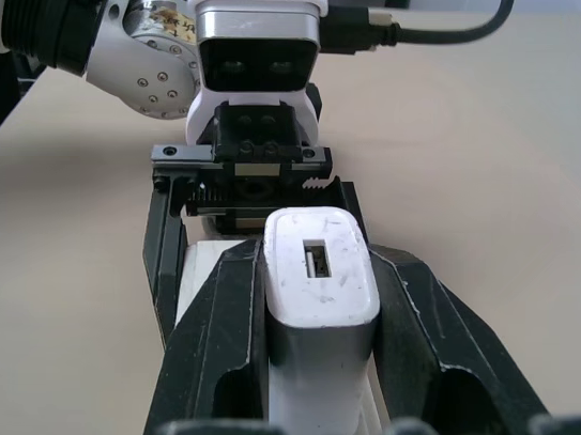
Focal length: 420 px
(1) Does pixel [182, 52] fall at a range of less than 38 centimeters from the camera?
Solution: yes
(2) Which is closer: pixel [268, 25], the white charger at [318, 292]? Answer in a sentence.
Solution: Of the two, pixel [268, 25] and the white charger at [318, 292], the one nearest the camera is the white charger at [318, 292].
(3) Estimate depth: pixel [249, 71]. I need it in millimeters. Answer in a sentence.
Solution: From the lens, pixel [249, 71] is about 157 millimeters away.
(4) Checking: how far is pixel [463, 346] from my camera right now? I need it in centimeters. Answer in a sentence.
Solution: In this image, the depth of pixel [463, 346] is roughly 6.3 centimeters.
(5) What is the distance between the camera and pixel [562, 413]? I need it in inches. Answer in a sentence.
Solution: Pixel [562, 413] appears at a camera distance of 6.4 inches.
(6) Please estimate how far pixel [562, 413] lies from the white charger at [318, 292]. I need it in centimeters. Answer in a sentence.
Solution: The vector from pixel [562, 413] to the white charger at [318, 292] has a length of 14.0 centimeters.
